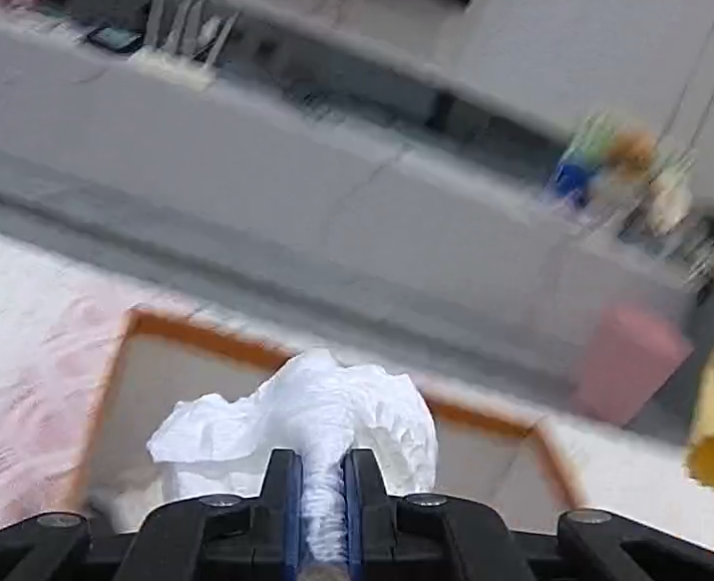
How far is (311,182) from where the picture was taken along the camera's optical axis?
5.708ft

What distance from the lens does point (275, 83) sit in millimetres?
1876

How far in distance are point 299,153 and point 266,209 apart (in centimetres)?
15.9

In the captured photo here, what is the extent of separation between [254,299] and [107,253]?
1.042 feet

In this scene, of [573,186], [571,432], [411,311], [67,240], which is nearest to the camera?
[571,432]

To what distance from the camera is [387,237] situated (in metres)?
1.811

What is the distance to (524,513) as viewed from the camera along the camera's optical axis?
1.180ft

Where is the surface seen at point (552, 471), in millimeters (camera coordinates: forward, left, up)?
(352, -96, -88)

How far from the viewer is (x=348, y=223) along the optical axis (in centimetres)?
179.0

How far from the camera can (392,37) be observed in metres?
1.844

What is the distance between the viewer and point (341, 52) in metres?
1.857

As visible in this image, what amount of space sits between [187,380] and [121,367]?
0.106 feet

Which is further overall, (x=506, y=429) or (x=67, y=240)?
(x=67, y=240)

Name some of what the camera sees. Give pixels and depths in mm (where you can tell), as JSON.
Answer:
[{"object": "orange-rimmed tray", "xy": [168, 337], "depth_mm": 346}, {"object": "crumpled white tissue", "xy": [319, 422]}]

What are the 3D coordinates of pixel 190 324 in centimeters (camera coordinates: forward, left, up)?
(34.5, 7.8, -1.6)

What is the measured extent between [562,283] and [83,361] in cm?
159.2

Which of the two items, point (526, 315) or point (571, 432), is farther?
point (526, 315)

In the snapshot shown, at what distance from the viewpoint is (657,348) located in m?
1.573
